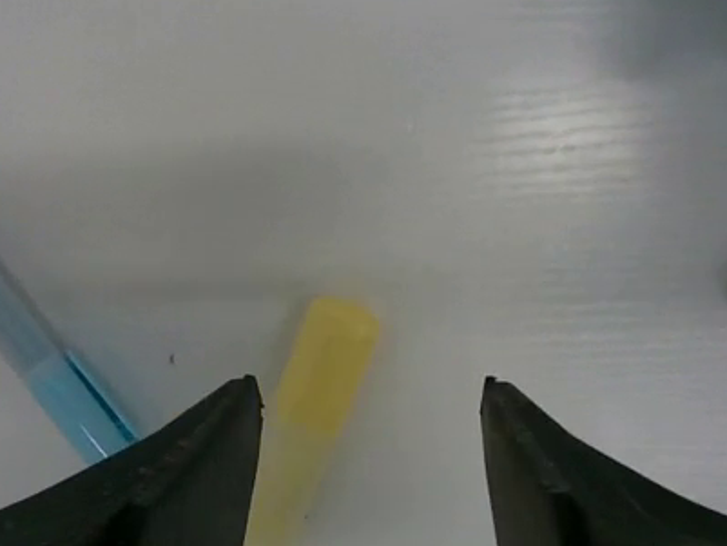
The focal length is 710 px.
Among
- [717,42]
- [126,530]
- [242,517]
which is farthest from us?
[717,42]

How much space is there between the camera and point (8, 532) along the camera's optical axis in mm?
73

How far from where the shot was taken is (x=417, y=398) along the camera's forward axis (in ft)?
0.776

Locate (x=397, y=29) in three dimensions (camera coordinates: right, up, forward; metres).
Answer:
(0.011, 0.075, 0.224)

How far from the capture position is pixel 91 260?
0.787ft

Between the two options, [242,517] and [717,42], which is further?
[717,42]

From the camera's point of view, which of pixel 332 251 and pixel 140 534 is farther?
pixel 332 251

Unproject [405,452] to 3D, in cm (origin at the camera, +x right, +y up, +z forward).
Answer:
(1.4, -6.1, 23.9)

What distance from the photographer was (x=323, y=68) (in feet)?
0.744

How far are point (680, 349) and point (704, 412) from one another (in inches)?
0.93

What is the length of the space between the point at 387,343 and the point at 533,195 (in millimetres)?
68

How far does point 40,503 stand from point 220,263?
0.155 m

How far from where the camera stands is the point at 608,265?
22.7cm

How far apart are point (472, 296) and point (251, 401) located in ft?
0.344

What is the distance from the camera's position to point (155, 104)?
0.232 meters

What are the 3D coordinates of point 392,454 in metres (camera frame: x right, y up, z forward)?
(0.010, -0.062, 0.240)

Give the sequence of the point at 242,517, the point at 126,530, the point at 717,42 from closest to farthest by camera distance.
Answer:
the point at 126,530 < the point at 242,517 < the point at 717,42

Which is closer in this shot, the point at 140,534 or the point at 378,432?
the point at 140,534

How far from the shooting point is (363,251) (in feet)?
0.762

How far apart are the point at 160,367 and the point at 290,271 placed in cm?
5.6

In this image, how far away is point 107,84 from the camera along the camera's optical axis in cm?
23.3

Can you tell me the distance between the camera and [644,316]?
0.746 ft

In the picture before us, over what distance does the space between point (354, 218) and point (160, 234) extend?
0.064 meters
